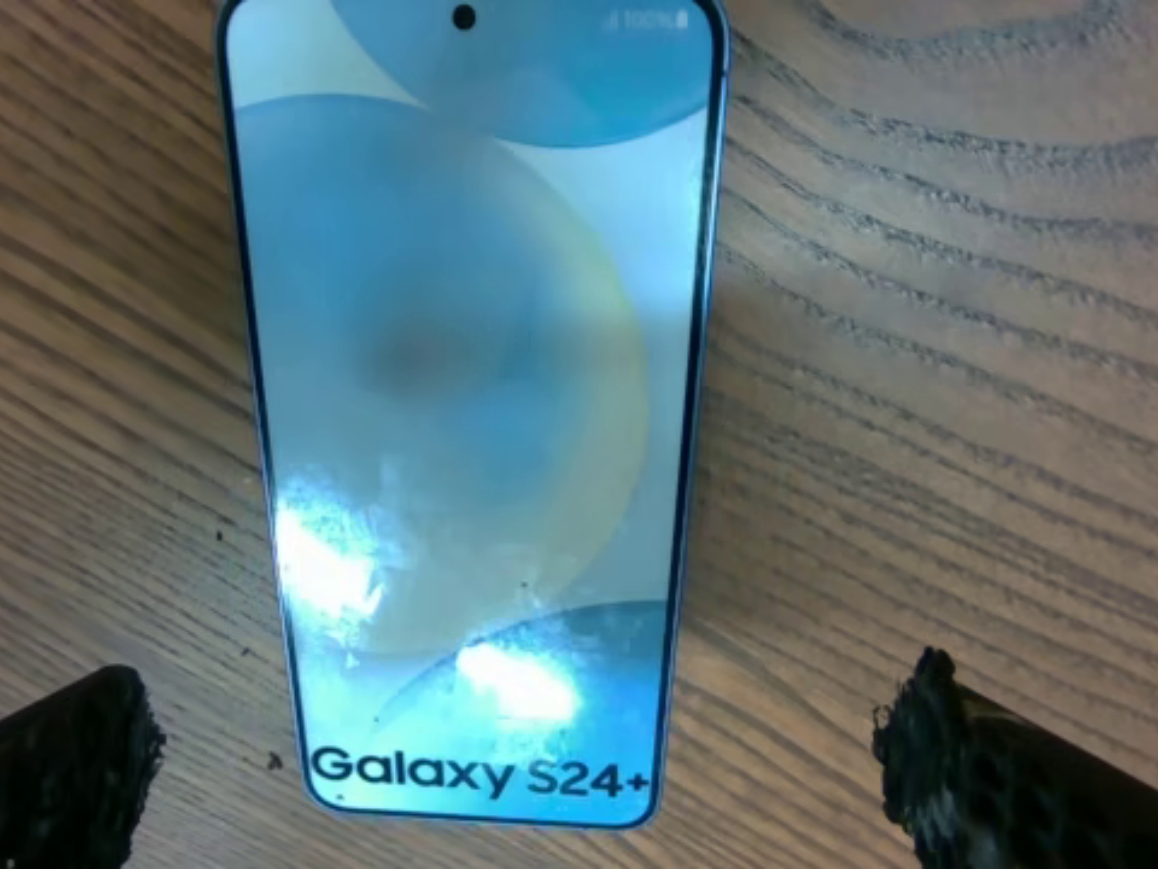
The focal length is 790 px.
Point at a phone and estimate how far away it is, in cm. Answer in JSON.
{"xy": [476, 141], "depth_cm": 11.7}
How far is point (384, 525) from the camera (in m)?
0.141
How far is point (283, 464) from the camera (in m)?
0.138
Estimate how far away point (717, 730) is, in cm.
16.3
